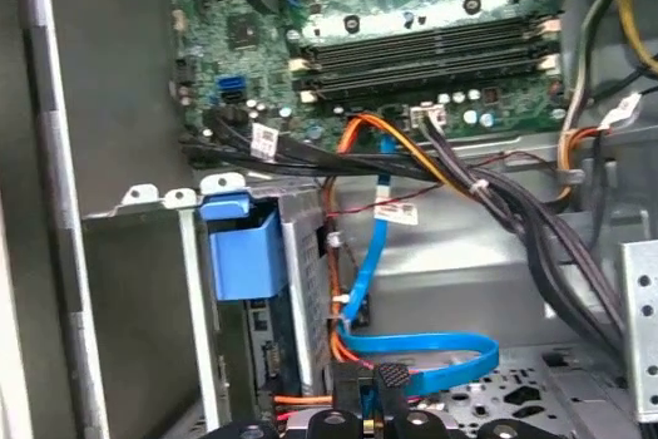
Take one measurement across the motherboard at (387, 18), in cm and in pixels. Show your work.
True size ≈ 24.3 cm
Endpoints: (172, 18), (558, 18)
Apparent size = 558 − 172 = 386 px
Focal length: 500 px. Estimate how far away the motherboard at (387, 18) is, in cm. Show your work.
Distance from the camera = focal length × true size ÷ apparent size = 500 × 24.3 ÷ 386 = 31.5 cm
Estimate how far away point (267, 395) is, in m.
0.185
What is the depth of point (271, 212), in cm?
20.1
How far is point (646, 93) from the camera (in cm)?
28.0
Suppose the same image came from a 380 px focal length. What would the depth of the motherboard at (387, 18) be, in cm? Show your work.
Distance from the camera = focal length × true size ÷ apparent size = 380 × 24.3 ÷ 386 = 23.9 cm
